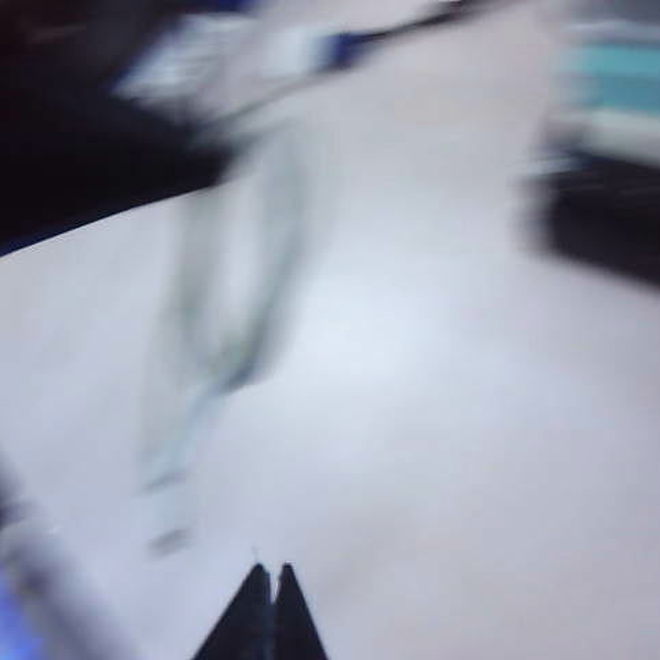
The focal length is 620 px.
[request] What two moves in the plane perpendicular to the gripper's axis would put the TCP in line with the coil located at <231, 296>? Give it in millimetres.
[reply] 76 to the left; 139 down
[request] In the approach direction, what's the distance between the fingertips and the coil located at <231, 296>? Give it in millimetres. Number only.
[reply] 341
